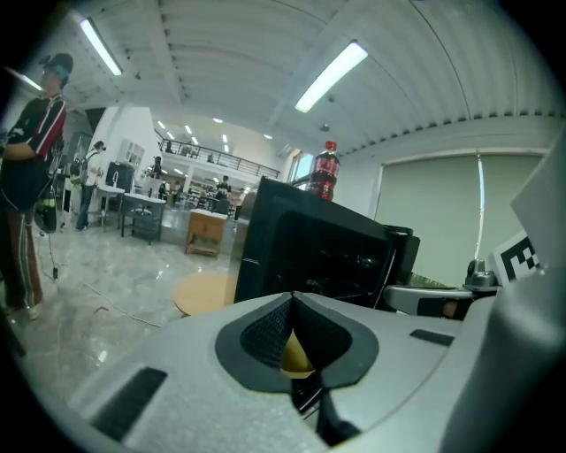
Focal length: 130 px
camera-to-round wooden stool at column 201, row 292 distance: 67 cm
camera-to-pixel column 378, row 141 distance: 204 cm
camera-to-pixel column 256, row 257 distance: 17 cm
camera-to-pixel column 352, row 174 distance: 271 cm
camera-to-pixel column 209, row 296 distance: 66 cm
